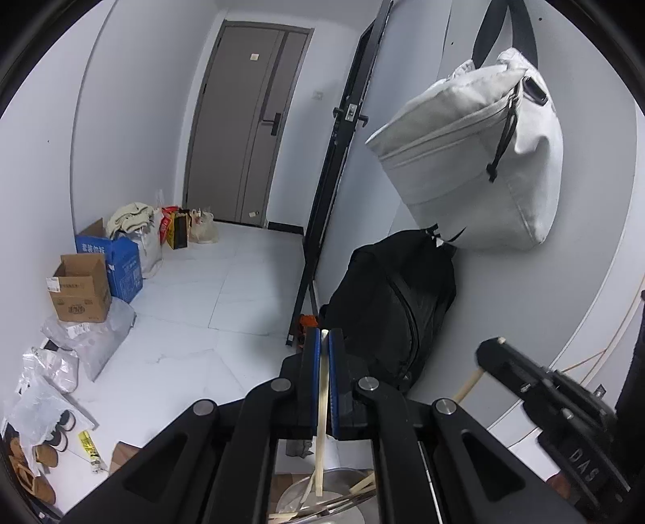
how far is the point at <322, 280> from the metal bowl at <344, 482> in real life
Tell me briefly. The metal bowl at <344, 482> and the point at <322, 280> are 1.163 metres apart.
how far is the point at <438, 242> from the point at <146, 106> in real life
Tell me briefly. The point at <146, 106> and the point at <438, 242> are 1.768 metres apart.
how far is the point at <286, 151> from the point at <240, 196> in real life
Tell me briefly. The point at <240, 196> and the point at <286, 151> are 0.603 metres apart.
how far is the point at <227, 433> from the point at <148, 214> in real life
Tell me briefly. The point at <148, 214> and the point at <227, 433> are 1.351 metres apart.
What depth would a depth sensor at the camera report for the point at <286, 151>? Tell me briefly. In camera coordinates, the point at <286, 151> has a depth of 1.996 metres.
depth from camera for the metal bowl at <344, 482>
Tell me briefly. The depth of the metal bowl at <344, 482> is 0.194 metres.
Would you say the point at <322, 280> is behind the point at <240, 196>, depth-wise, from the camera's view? No
